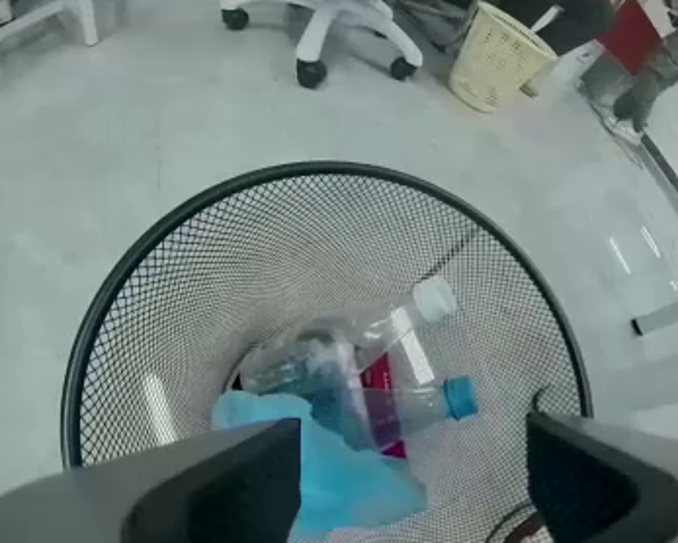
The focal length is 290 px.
Between the surface at (663,159) and the surface at (522,45), which is nearer the lens?
(1) the surface at (663,159) (2) the surface at (522,45)
Answer: (2)
Determine the distance from the surface at (184,69) to the surface at (610,172).
(1) 1.021m (2) 1.613m
Answer: (2)
Give me the depth of the surface at (194,36).
(1) 0.224m (2) 0.612m (3) 0.370m (4) 0.135m
Answer: (2)
